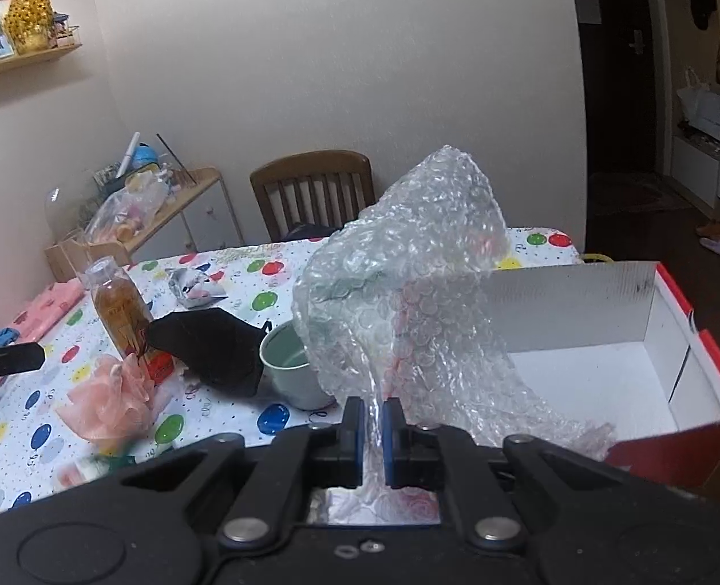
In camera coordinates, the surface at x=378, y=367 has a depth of 0.16 metres.
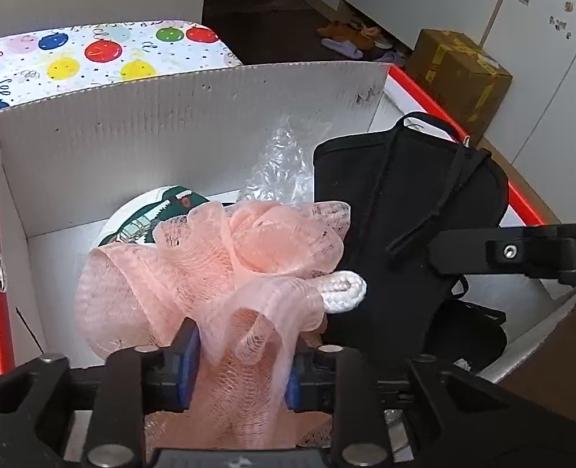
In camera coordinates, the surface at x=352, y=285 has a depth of 0.14 metres.
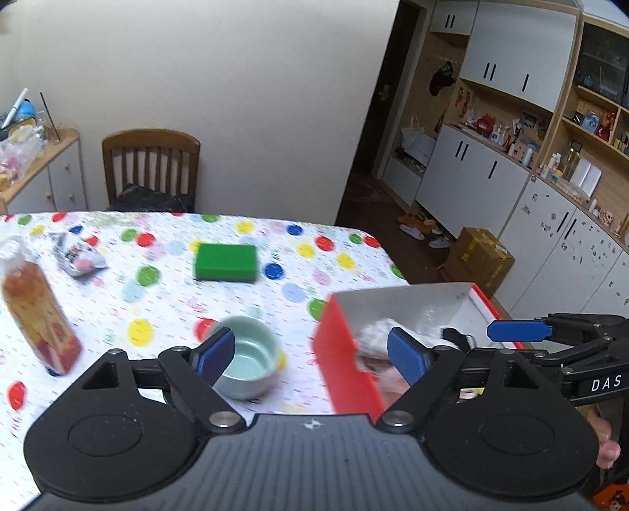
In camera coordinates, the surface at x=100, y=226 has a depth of 0.48 metres.
